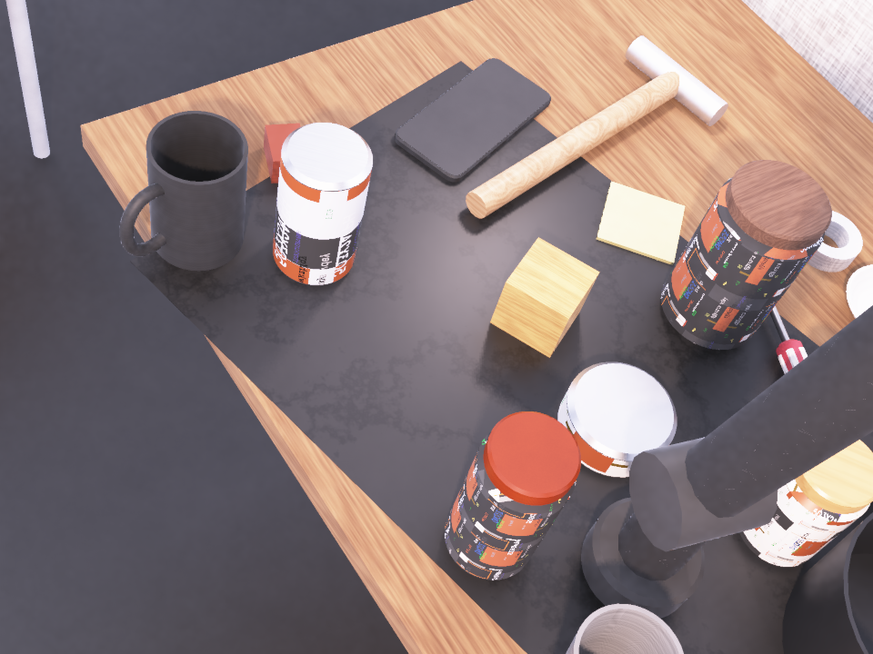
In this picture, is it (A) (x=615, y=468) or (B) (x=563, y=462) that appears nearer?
(B) (x=563, y=462)

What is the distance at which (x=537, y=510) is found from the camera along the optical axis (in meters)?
0.66

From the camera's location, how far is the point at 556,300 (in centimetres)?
82.8

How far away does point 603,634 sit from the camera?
0.67 metres

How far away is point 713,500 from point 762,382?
0.946 ft

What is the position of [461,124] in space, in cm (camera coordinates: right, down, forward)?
(2.3, -18.2, 98.1)

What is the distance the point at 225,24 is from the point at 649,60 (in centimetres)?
136.0

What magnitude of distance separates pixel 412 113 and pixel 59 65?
1.31 m

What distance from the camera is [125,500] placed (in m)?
1.61

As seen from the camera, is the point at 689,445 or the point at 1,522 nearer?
the point at 689,445

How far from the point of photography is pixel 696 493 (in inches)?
25.01

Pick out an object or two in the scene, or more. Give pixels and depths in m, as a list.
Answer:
- phone (472, 119): 0.988 m
- jar (746, 253): 0.799 m

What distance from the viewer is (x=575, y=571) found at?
2.514 ft

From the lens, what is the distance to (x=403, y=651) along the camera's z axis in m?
1.55

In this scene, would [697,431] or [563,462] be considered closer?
[563,462]

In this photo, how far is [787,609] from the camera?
77.2 cm

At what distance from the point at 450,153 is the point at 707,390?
30.1 centimetres

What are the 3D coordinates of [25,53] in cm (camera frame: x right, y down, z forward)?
(-65.5, -43.6, 173.4)
